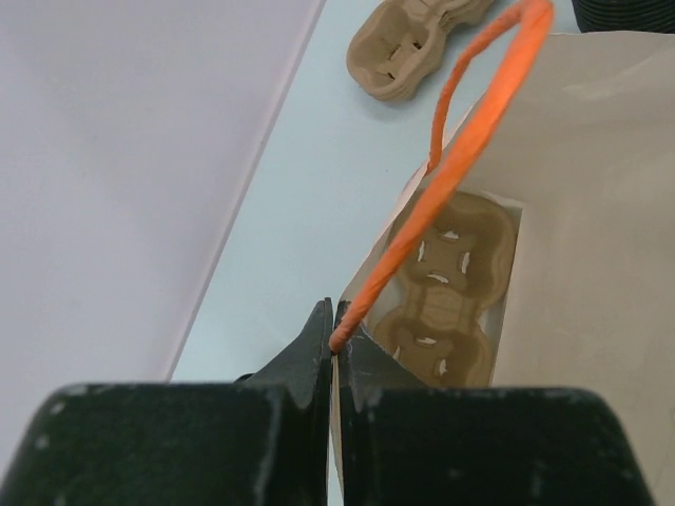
<question>From the camera, how far is the surface at x=33, y=315? In centimeters, please.</question>
<answer>55.0 cm.</answer>
<question>From the camera's point of view, which is nearer: the surface at x=114, y=422 or the surface at x=284, y=46?</question>
<answer>The surface at x=114, y=422.</answer>
<question>Tell me how far into the scene the surface at x=137, y=82 sits, measured from the camera. In centimeters, please.</question>
<answer>52.2 cm.</answer>
<question>Please tell me the depth of the surface at x=80, y=239 as seen from the camera. In centimeters, please.</question>
<answer>55.3 cm.</answer>
